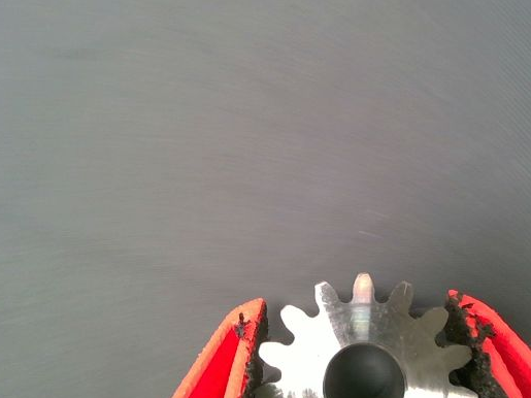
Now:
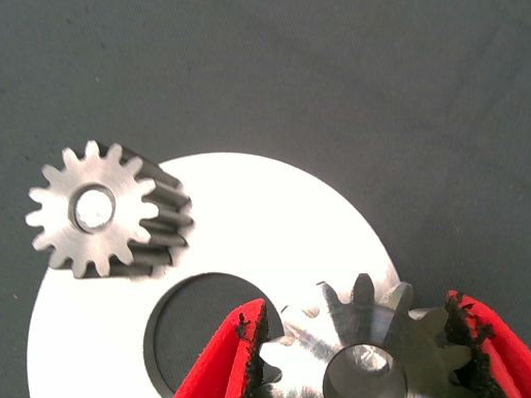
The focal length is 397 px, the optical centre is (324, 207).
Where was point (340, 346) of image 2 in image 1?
moved
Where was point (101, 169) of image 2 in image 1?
out of view
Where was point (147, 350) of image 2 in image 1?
out of view
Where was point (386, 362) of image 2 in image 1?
moved
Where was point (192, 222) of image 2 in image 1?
out of view
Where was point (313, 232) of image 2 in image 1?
out of view
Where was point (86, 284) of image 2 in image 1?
out of view
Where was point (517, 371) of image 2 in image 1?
on the gripper
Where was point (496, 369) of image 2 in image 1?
on the gripper
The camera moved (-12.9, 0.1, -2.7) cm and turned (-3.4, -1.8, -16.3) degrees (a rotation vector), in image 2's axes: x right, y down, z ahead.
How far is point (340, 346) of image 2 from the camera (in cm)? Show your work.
Same point in image 1: it moved, so can't triangulate
Depth by eye ≈ 7.6 cm
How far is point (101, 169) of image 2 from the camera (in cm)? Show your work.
Same point in image 1: out of view, so can't triangulate
Depth by eye ≈ 12.4 cm
